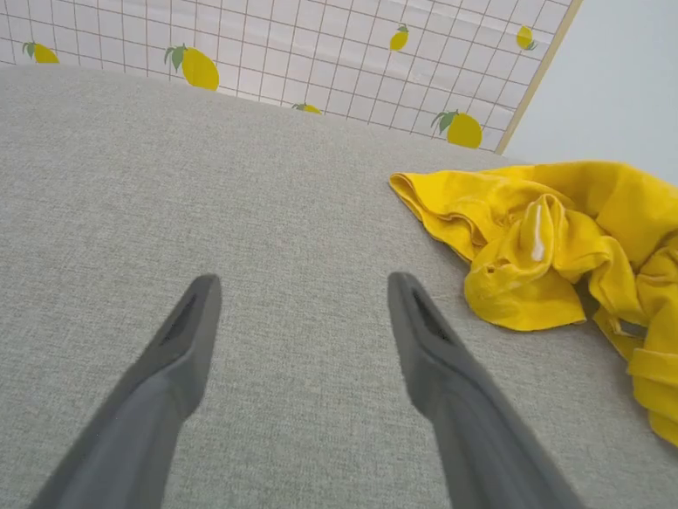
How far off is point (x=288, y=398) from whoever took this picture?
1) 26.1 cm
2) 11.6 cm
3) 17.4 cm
3
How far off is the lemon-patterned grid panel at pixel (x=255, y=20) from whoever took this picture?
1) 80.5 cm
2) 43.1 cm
1
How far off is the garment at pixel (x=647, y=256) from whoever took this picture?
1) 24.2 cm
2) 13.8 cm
1
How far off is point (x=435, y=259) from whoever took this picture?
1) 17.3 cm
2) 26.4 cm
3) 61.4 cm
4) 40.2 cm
2
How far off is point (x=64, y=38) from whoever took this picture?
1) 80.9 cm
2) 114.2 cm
1
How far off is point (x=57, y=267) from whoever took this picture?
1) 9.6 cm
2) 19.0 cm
2
